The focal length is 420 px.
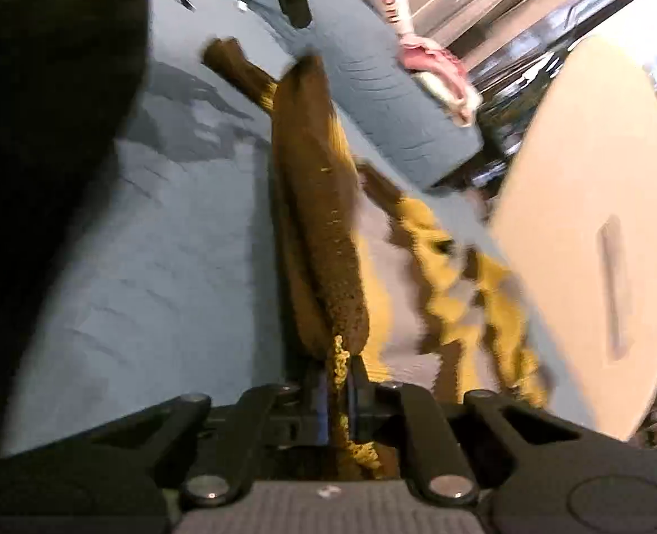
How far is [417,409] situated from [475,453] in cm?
1.7

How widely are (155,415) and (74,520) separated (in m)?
0.036

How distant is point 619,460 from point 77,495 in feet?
0.299

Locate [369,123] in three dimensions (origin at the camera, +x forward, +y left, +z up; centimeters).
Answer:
(55.9, -5.7, 20.5)

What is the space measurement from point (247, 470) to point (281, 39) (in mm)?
648

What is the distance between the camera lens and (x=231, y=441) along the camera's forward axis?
0.228 ft

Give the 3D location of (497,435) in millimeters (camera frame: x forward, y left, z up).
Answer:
(68, -32, -31)

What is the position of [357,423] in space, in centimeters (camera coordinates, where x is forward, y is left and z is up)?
(9.4, -0.7, -3.7)

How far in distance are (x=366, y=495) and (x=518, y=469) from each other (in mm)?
26

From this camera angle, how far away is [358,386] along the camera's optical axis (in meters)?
0.107

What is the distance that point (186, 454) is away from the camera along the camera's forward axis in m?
0.073

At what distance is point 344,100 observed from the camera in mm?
562

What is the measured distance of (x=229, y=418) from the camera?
7.9 cm

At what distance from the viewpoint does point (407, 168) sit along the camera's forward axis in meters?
0.560

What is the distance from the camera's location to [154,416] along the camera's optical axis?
0.257ft

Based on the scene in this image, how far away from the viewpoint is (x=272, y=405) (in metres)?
0.092

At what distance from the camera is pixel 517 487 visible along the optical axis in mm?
52
